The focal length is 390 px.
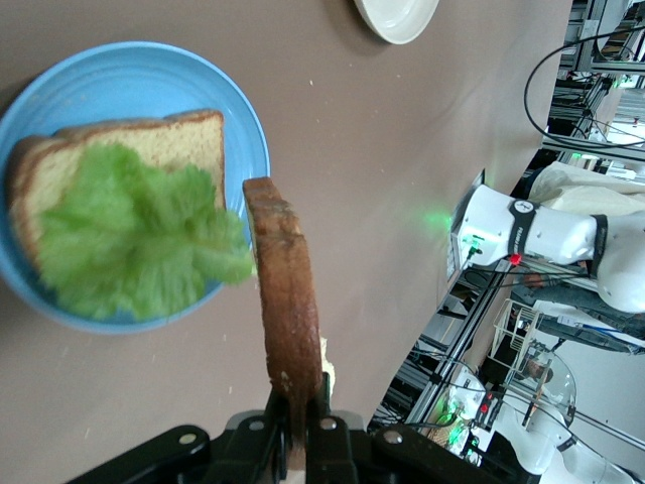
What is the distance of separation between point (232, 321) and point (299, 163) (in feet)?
0.59

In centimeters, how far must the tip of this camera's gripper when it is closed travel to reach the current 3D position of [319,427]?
5.0

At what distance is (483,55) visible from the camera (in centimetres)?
73.2

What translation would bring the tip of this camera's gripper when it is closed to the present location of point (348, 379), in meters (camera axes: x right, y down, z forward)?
(0.050, 0.175, 0.530)

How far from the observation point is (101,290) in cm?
25.0

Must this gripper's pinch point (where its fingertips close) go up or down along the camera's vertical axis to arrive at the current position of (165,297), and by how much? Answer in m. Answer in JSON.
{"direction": "up", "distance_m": 0.025}

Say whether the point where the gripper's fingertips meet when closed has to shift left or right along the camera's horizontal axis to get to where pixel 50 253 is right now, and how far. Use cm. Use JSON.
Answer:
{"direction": "left", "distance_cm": 15.3}

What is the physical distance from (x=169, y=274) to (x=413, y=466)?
227 millimetres

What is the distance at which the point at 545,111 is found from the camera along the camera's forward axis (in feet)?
4.35

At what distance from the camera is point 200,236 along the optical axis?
291 mm

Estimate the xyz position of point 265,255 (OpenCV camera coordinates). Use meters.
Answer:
(-0.019, 0.003, 0.122)

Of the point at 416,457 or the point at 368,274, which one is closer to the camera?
the point at 416,457

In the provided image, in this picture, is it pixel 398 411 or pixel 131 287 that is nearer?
pixel 131 287

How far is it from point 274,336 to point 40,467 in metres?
0.29

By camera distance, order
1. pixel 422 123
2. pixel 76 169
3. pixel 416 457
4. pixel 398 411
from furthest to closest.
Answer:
pixel 398 411 > pixel 422 123 > pixel 76 169 > pixel 416 457

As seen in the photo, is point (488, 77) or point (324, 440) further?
point (488, 77)

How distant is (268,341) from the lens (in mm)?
128

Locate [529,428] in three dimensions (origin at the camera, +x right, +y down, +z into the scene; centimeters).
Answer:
(81.5, 72.6, 154.7)

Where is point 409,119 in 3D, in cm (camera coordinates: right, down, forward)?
(12.5, -18.9, 57.9)

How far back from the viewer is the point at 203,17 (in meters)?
0.29

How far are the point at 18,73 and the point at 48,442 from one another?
0.26 meters

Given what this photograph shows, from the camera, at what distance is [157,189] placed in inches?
9.93

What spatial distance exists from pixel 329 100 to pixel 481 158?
0.62 meters

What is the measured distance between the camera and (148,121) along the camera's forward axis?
0.26 meters

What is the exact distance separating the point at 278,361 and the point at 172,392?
296 millimetres

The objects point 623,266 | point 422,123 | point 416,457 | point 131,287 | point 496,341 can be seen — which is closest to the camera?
point 416,457

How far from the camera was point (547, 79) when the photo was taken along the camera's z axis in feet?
3.96
